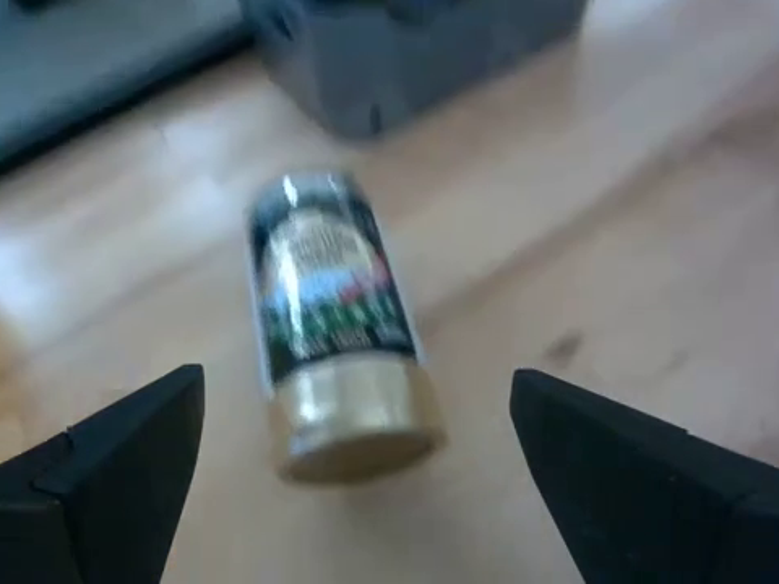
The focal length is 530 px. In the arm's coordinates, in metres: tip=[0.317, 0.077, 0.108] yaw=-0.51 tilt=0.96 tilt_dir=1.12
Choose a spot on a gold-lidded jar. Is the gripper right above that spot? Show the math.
Gold-lidded jar: pixel (351, 399)
Going straight down, the gripper lands at: (363, 509)
Error right in the picture ~ -0.002 m
Error up in the picture ~ 0.018 m
Picture right, in the arm's axes = (cos(yaw), sin(yaw)) = (cos(-0.51), sin(-0.51)) = (0.873, -0.488)
Picture up, in the arm's axes = (-sin(yaw), cos(yaw)) = (0.488, 0.873)
Move = error right * picture right + error up * picture up = -0.002 * (0.873, -0.488) + 0.018 * (0.488, 0.873) = (0.007, 0.017) m
Goal = tip + move = (0.317, 0.077) + (0.007, 0.017) = (0.324, 0.094) m
Length of the move = sqrt(0.007**2 + 0.017**2) = 0.018 m
Lined up (within 0.02 m)? 0.018 < 0.02, so yes
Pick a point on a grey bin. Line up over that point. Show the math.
Grey bin: pixel (369, 59)
Going straight down, the gripper lands at: (363, 509)
Error right in the picture ~ 0.013 m
Error up in the picture ~ 0.185 m
Picture right, in the arm's axes = (cos(yaw), sin(yaw)) = (cos(-0.51), sin(-0.51)) = (0.873, -0.488)
Picture up, in the arm's axes = (-sin(yaw), cos(yaw)) = (0.488, 0.873)
Move = error right * picture right + error up * picture up = 0.013 * (0.873, -0.488) + 0.185 * (0.488, 0.873) = (0.102, 0.155) m
Goal = tip + move = (0.317, 0.077) + (0.102, 0.155) = (0.419, 0.232) m
Length of the move = sqrt(0.102**2 + 0.155**2) = 0.186 m
Lined up already (within 0.02 m)? 0.186 >= 0.02, so no
